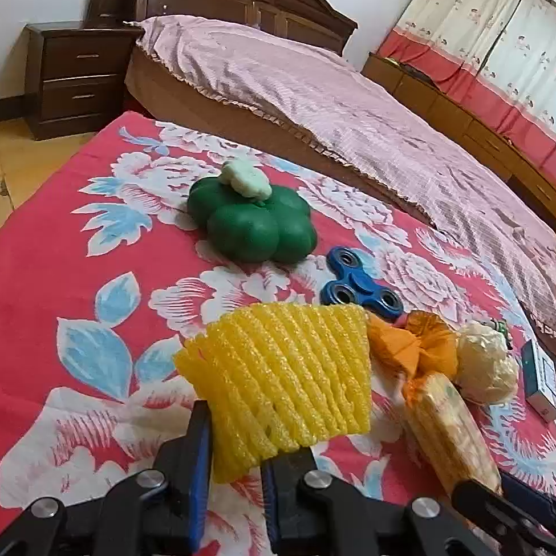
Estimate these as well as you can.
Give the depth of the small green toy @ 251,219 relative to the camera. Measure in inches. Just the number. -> 8.4
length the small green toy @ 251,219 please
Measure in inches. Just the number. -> 3.6
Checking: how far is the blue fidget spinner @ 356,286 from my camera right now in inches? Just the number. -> 9.3
